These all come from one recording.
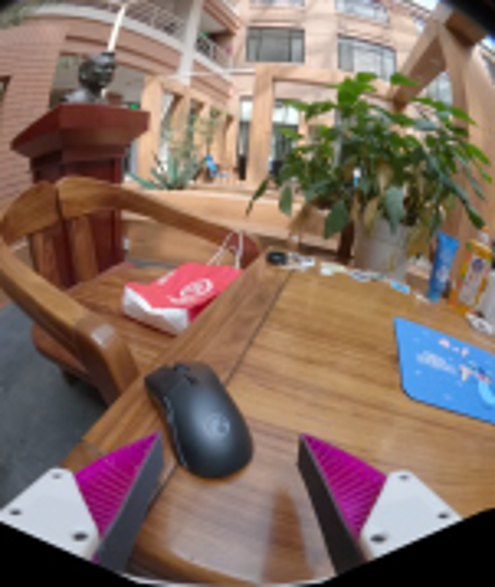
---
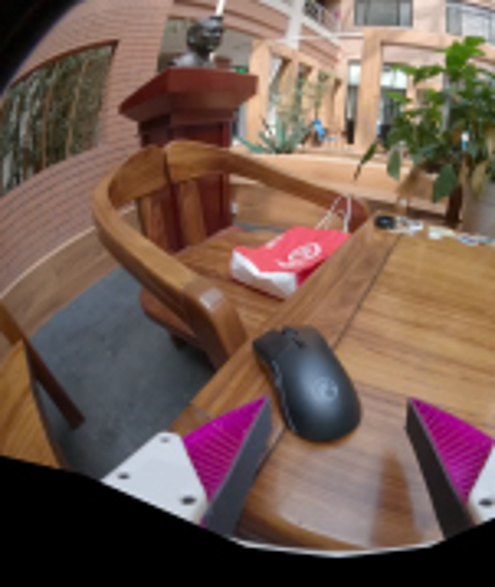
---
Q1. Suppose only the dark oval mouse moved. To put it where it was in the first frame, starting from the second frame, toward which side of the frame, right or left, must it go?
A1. Left.

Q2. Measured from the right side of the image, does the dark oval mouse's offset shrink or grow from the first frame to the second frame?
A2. Shrink.

